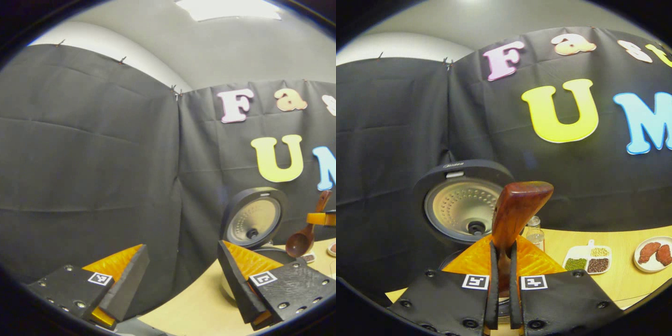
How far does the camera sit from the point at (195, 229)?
40.1 inches
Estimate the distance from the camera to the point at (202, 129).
45.6 inches
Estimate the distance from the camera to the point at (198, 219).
40.2 inches
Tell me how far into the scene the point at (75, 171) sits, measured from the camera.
23.3 inches
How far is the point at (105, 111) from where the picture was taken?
30.0 inches
